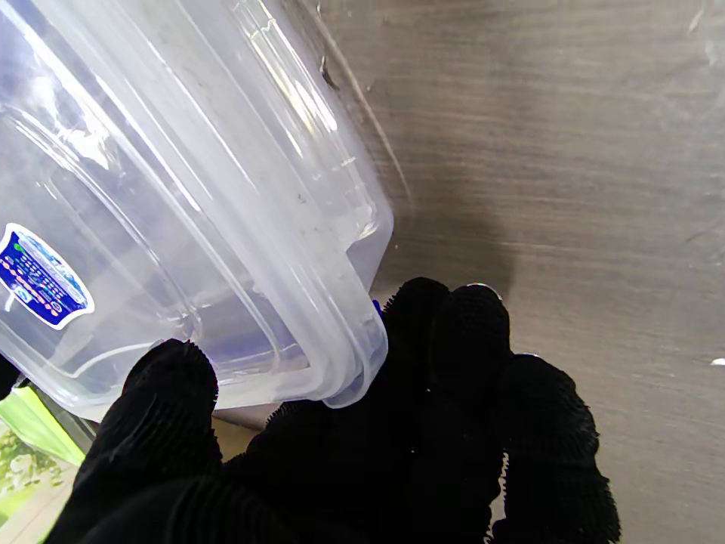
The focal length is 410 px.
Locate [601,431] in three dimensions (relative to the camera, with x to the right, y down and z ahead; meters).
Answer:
(0.099, 0.067, 0.184)

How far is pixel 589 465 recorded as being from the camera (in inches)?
3.78

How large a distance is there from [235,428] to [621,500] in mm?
240

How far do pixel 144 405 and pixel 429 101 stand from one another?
0.374 feet

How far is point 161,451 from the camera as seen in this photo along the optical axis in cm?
7.8

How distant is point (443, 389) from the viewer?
0.111 metres

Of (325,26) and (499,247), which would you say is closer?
(325,26)

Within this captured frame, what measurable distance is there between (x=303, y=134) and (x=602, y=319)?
121 millimetres

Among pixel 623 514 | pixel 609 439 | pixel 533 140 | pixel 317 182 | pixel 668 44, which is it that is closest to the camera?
pixel 668 44

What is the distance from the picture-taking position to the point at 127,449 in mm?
76

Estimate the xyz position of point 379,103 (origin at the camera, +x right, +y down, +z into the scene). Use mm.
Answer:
(5, -53, 134)

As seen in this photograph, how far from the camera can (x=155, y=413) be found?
0.274 ft

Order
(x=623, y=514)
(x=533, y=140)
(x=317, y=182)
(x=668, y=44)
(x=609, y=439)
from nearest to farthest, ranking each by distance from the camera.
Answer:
(x=668, y=44) → (x=533, y=140) → (x=317, y=182) → (x=609, y=439) → (x=623, y=514)

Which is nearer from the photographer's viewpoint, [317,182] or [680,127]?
[680,127]

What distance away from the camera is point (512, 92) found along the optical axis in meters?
0.121

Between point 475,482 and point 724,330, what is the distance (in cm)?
9.9

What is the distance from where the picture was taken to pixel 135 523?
57 mm

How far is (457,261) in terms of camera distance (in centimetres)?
15.9

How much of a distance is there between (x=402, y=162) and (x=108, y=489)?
122mm

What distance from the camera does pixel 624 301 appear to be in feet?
0.483

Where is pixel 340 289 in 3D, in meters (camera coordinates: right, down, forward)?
(-0.006, 0.005, 0.108)

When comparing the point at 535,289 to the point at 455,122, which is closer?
the point at 455,122
